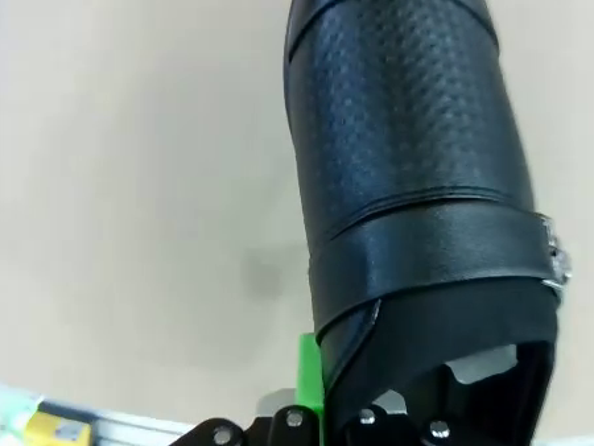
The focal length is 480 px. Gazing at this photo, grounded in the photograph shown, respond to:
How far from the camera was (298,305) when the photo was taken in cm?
29.3

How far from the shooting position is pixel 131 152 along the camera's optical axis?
10.87 inches

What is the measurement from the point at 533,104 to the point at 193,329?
256 millimetres

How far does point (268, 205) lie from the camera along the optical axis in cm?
28.0

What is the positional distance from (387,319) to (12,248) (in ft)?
0.96

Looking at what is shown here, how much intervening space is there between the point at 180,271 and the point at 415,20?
8.85 inches

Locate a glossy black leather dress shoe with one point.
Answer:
(411, 127)

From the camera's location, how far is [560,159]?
0.873 ft

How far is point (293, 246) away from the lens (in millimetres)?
285

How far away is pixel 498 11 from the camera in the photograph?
249 millimetres

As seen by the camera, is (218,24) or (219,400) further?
(219,400)

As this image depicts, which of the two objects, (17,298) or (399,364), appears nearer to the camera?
(399,364)

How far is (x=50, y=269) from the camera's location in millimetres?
296

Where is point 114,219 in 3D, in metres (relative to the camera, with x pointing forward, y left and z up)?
(0.286, 0.115, 0.002)

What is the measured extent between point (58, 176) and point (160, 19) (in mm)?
117

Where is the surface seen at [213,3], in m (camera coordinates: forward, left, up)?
(0.256, 0.050, 0.127)

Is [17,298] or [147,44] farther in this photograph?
[17,298]

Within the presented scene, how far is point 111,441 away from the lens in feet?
1.60
